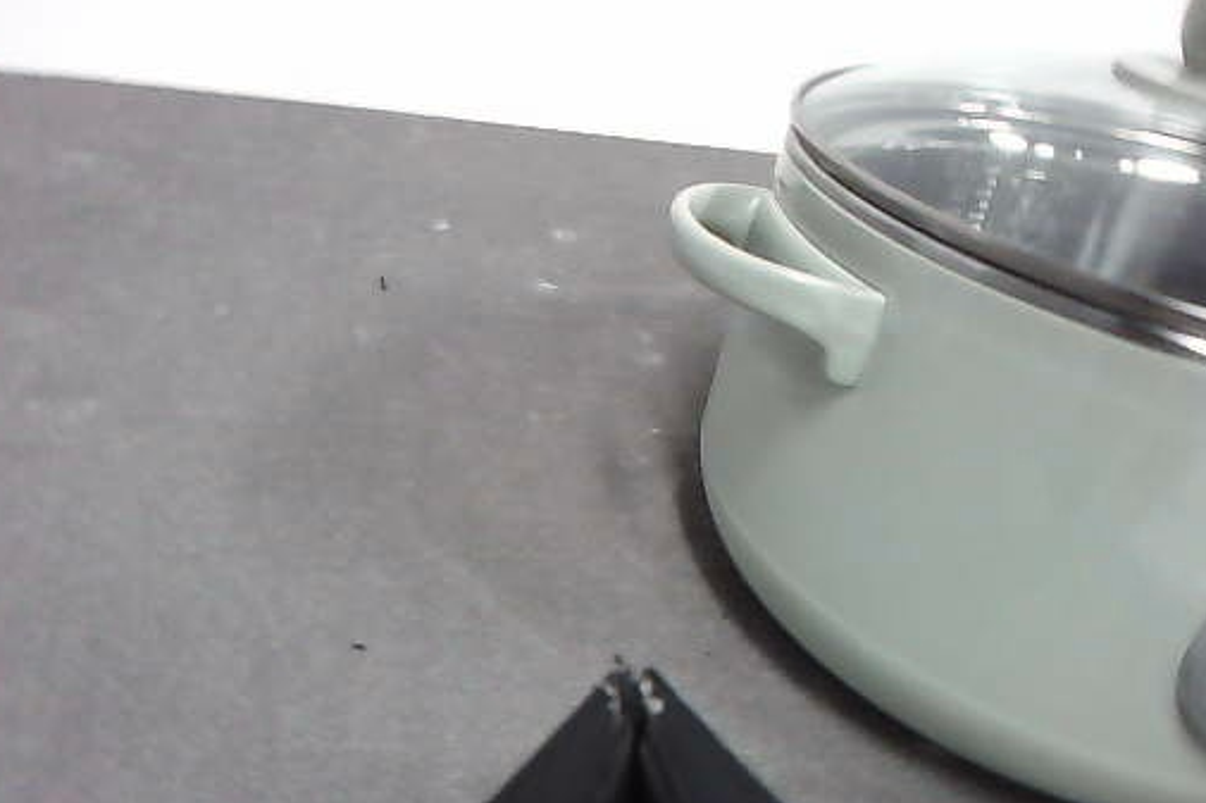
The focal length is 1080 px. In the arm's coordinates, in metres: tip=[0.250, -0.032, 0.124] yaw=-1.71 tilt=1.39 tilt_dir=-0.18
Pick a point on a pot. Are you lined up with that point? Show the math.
Pot: pixel (1040, 425)
Spot straight below the gripper: below the picture
Offset right in the picture ≈ 0.089 m
Offset up in the picture ≈ 0.105 m
Picture right, in the arm's axes = (cos(yaw), sin(yaw)) = (cos(-1.71), sin(-1.71)) = (-0.139, -0.990)
Picture up, in the arm's axes = (-sin(yaw), cos(yaw)) = (0.990, -0.139)
Move = offset right * picture right + offset up * picture up = 0.089 * (-0.139, -0.990) + 0.105 * (0.990, -0.139) = (0.092, -0.103) m
Goal = tip + move = (0.250, -0.032) + (0.092, -0.103) = (0.342, -0.135) m
Distance to move = sqrt(0.092^2 + (-0.103)^2) = 0.138 m
Lined up (within 0.02 m)? 0.138 >= 0.02, so no
